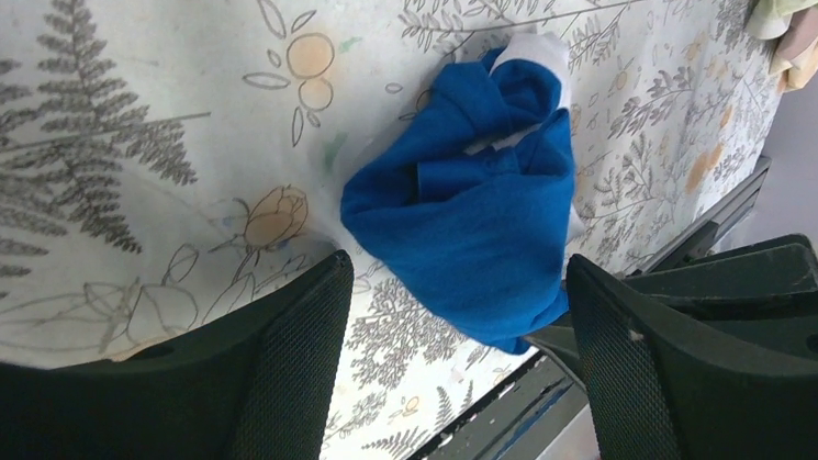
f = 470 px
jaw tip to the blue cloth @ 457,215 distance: 0.022 m
